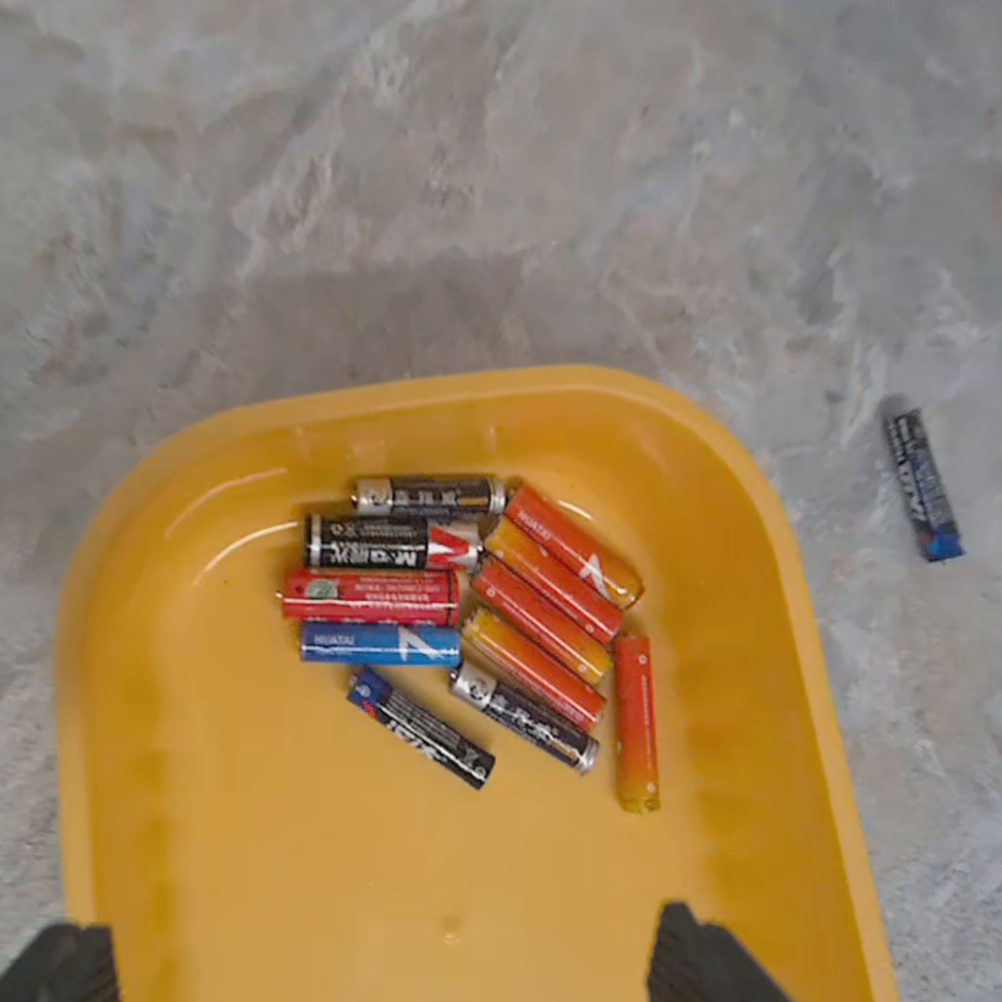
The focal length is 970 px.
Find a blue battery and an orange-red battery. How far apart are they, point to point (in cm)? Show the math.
Blue battery: pixel (392, 646), depth ≈ 25.6 cm
Orange-red battery: pixel (528, 508), depth ≈ 26.4 cm
Offset across the image ≈ 5.0 cm
Depth offset = 26.4 - 25.6 = 0.8 cm
Distance = √(offset across the image² + depth offset²) = √(5.0² + 0.8²) = 5.1 cm
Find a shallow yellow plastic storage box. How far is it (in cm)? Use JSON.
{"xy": [384, 934], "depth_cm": 24.7}
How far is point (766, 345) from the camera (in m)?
0.290
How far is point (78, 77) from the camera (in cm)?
28.8
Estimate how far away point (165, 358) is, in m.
0.276
